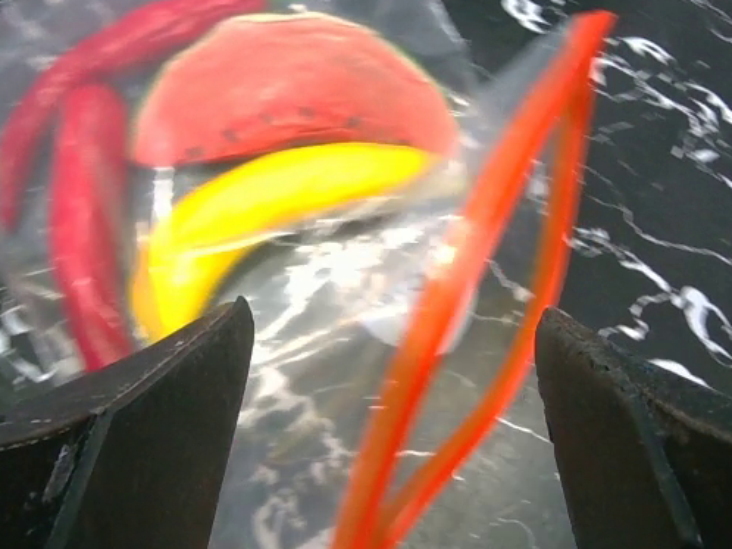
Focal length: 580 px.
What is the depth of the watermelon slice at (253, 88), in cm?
25.6
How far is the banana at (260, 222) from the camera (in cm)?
24.3
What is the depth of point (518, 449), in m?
0.25
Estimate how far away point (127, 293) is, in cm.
23.2
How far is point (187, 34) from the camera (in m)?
0.26
